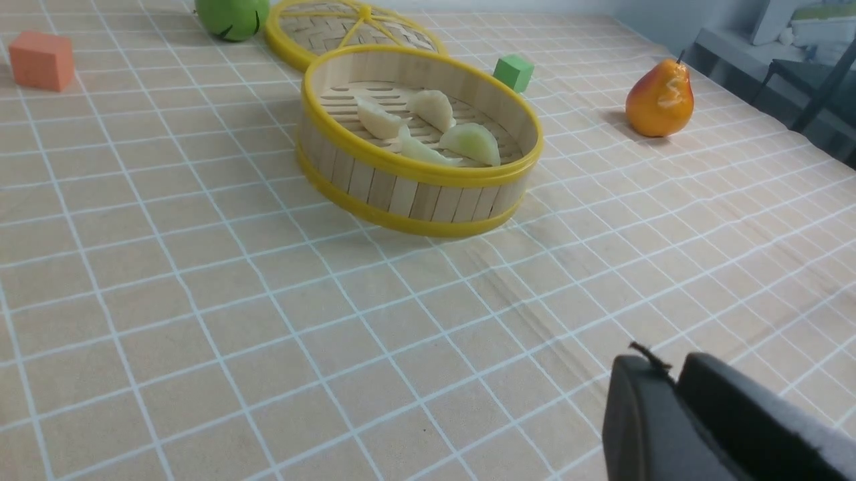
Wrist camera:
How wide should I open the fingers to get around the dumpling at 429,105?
3.1 centimeters
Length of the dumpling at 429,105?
4.9 centimeters
